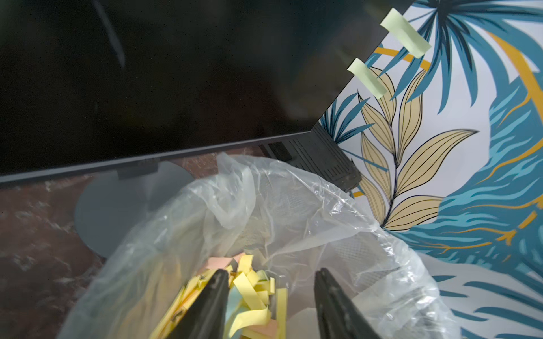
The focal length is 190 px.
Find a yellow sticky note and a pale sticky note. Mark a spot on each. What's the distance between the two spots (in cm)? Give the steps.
Yellow sticky note: pixel (255, 304), depth ≈ 29.0 cm
Pale sticky note: pixel (394, 23), depth ≈ 25.0 cm
Gap across the image ≈ 41.8 cm
Depth gap = 29.0 - 25.0 = 4.0 cm
Total distance = sqrt(gap across the image^2 + depth gap^2) = sqrt(41.8^2 + 4.0^2) = 42.0 cm
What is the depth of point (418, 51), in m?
0.254
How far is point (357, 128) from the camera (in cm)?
61.2
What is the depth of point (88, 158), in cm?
18.8
